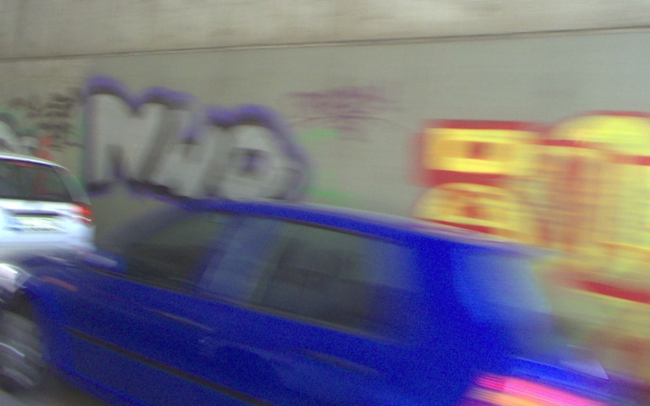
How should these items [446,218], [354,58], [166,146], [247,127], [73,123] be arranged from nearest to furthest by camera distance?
[446,218]
[354,58]
[247,127]
[166,146]
[73,123]

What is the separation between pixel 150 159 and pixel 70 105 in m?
1.79

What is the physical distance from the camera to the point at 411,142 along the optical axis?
4.52 metres

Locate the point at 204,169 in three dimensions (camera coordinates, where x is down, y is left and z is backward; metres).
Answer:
(-0.35, 1.28, -5.72)

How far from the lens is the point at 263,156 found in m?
5.30

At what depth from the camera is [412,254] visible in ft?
7.69

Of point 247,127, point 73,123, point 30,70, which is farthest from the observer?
point 30,70

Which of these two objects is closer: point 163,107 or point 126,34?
point 163,107

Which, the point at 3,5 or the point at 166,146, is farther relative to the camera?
the point at 3,5

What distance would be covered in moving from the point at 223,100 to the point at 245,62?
0.45 meters

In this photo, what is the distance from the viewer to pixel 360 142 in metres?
4.77

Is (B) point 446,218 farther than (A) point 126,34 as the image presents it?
No

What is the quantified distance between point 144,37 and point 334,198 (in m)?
3.24

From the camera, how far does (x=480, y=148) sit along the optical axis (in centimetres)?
422

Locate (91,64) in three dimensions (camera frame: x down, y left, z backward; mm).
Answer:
(-1706, 2981, -6822)

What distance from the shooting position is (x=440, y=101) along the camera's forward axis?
14.5 feet

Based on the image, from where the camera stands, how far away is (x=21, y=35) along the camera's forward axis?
7.73 metres

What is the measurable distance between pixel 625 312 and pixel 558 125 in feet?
4.32

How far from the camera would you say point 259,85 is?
5382 mm

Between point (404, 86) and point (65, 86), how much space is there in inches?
193

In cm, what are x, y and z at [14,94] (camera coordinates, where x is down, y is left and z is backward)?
(-152, 451, -774)

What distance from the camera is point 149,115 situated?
245 inches

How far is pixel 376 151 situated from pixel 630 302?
7.17ft
